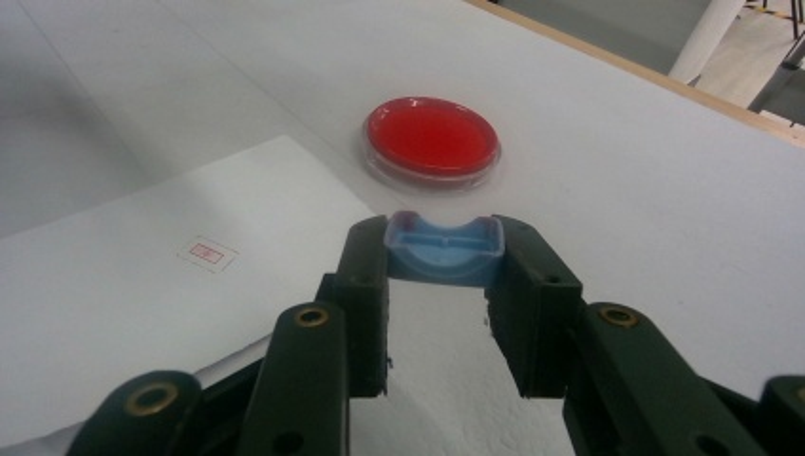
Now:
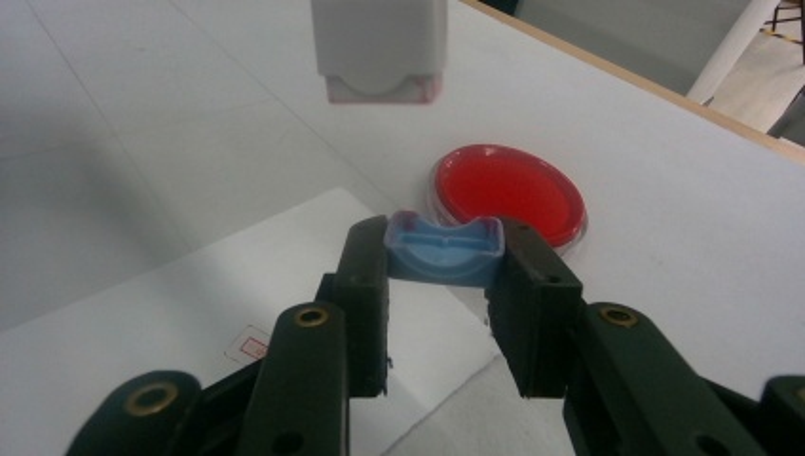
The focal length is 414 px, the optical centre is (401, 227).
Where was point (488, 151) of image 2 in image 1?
[415, 102]
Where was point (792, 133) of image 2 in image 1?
[775, 105]
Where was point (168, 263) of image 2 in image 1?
[134, 193]
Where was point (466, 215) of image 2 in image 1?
[389, 150]
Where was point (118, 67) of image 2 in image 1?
[96, 47]
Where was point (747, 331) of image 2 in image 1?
[631, 238]
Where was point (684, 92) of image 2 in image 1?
[666, 71]
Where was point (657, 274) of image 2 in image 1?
[561, 198]
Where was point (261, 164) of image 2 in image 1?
[218, 120]
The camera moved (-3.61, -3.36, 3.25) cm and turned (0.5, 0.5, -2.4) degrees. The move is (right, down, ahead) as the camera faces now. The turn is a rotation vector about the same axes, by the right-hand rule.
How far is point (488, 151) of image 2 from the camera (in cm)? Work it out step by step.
Same point in image 1: (415, 102)
Lens distortion: small
Corrected for the turn = (415, 102) rotated by (-0.5, -0.5, 2.4) degrees = (416, 107)
Disparity in x = 416 − 488 = -72 px
Pixels from centre = 416 − 401 = 15 px
Depth = (focal length × move right − pixels from centre × move ahead) ÷ disparity = (414 × (-3.61) − 15 × 3.25) ÷ (-72) = (-1494.54 − 48.75) ÷ (-72) = -1543.29 ÷ (-72) = 21.4 cm
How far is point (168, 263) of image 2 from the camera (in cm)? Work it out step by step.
Same point in image 1: (134, 193)
Lens distortion: small
Corrected for the turn = (134, 193) rotated by (-0.5, -0.5, 2.4) degrees = (131, 185)
Disparity in y = 185 − 263 = -78 px
Pixels from centre = 185 − 227 = -42 px
Depth = (focal length × move down − pixels from centre × move ahead) ÷ disparity = (414 × (-3.36) − (-42) × 3.25) ÷ (-78) = (-1391.04 − (-136.5)) ÷ (-78) = -1254.54 ÷ (-78) = 16.1 cm
